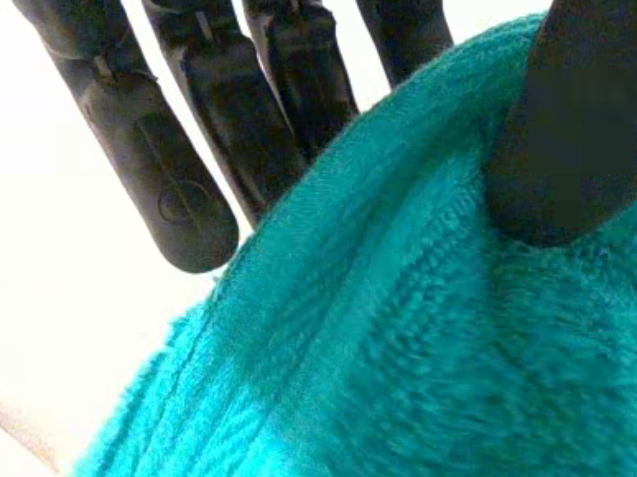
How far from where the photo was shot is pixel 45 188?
0.46m

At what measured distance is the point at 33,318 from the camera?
1.531 ft

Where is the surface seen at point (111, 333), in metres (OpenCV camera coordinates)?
(-0.146, 0.068, 0.470)

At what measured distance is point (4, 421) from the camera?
0.47m

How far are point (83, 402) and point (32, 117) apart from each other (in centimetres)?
20.2

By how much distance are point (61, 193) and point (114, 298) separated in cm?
8.1

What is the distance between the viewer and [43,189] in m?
0.46

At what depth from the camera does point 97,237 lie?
467mm

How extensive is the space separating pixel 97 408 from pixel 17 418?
5.5cm

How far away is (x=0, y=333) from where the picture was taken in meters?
0.47

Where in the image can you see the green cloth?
(502, 453)

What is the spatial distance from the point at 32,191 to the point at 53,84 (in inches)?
2.96

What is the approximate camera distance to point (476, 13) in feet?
1.57

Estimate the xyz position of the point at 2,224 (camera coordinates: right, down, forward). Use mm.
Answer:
(-217, -9, 463)

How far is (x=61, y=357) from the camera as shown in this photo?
469mm
